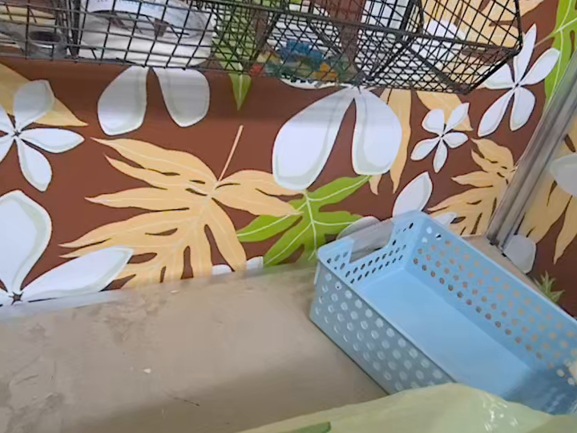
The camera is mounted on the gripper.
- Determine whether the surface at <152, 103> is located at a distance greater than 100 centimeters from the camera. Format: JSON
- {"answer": false}
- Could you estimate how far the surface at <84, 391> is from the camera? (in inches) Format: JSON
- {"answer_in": 18.8}
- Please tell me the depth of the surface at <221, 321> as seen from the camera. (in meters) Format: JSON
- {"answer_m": 0.583}
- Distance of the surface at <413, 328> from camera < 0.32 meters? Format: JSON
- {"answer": false}
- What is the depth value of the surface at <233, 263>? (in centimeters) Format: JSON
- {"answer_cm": 68.4}
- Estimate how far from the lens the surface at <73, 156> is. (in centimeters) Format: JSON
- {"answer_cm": 52.1}
